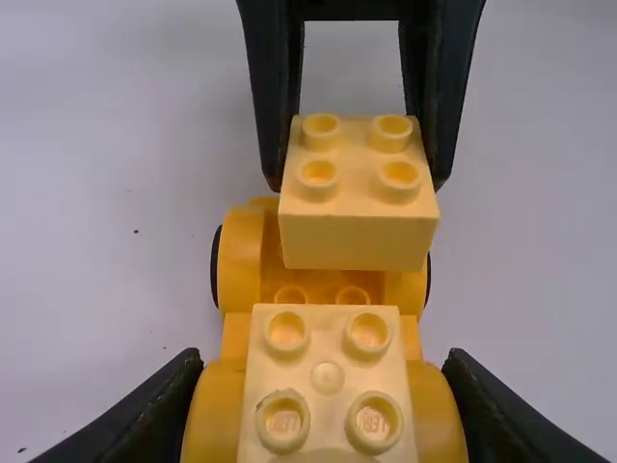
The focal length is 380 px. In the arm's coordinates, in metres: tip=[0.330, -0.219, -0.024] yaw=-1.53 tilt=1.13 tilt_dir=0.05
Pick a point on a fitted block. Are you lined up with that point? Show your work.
Fitted block: pixel (329, 381)
Where the gripper would land, going straight down: (318, 371)
Gap right in the picture ~ 0.002 m
Gap up in the picture ~ -0.009 m
Picture right, in the arm's axes = (cos(yaw), sin(yaw)) = (cos(-1.53), sin(-1.53)) = (0.041, -0.999)
Picture up, in the arm's axes = (-sin(yaw), cos(yaw)) = (0.999, 0.041)
Move = gap right * picture right + gap up * picture up = 0.002 * (0.041, -0.999) + (-0.009) * (0.999, 0.041) = (-0.009, -0.002) m
New position = tip + move = (0.330, -0.219) + (-0.009, -0.002) = (0.321, -0.221) m
Length of the move = sqrt((-0.009)**2 + (-0.002)**2) = 0.009 m
Lined up (within 0.02 m)? 0.009 < 0.02, so yes
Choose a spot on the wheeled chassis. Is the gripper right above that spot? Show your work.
Wheeled chassis: pixel (318, 284)
Where the gripper would land, going straight down: (318, 371)
Gap right in the picture ~ 0.000 m
Gap up in the picture ~ 0.023 m
Picture right, in the arm's axes = (cos(yaw), sin(yaw)) = (cos(-1.53), sin(-1.53)) = (0.041, -0.999)
Picture up, in the arm's axes = (-sin(yaw), cos(yaw)) = (0.999, 0.041)
Move = gap right * picture right + gap up * picture up = 0.000 * (0.041, -0.999) + 0.023 * (0.999, 0.041) = (0.023, 0.001) m
New position = tip + move = (0.330, -0.219) + (0.023, 0.001) = (0.353, -0.218) m
Length of the move = sqrt(0.023**2 + 0.001**2) = 0.023 m
Lined up (within 0.02 m)? 0.023 >= 0.02, so no
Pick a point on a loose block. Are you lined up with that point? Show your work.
Loose block: pixel (358, 199)
Where the gripper would land, going straight down: (318, 371)
Gap right in the picture ~ 0.009 m
Gap up in the picture ~ 0.023 m
Picture right, in the arm's axes = (cos(yaw), sin(yaw)) = (cos(-1.53), sin(-1.53)) = (0.041, -0.999)
Picture up, in the arm's axes = (-sin(yaw), cos(yaw)) = (0.999, 0.041)
Move = gap right * picture right + gap up * picture up = 0.009 * (0.041, -0.999) + 0.023 * (0.999, 0.041) = (0.023, -0.008) m
New position = tip + move = (0.330, -0.219) + (0.023, -0.008) = (0.353, -0.227) m
Length of the move = sqrt(0.023**2 + (-0.008)**2) = 0.024 m
Lined up (within 0.02 m)? 0.024 >= 0.02, so no
